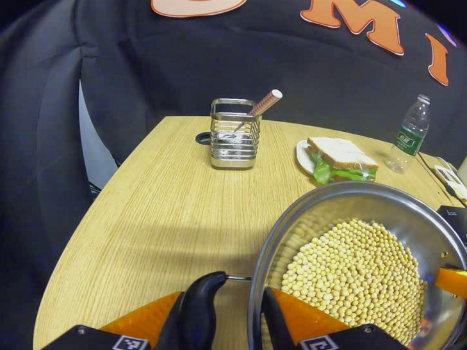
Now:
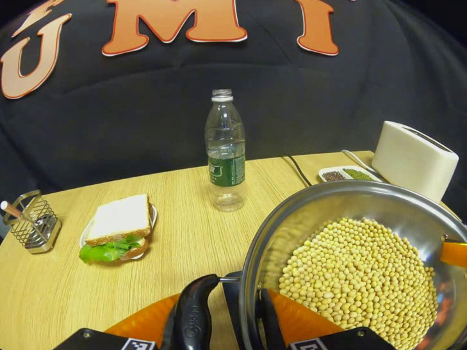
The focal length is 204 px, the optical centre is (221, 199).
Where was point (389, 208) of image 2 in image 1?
[399, 216]
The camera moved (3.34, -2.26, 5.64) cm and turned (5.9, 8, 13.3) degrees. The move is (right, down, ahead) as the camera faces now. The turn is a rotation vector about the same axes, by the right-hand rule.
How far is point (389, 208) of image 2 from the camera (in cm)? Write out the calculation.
Same point in image 1: (399, 216)
Lens distortion: too large to triangulate
Depth ≈ 17.3 cm
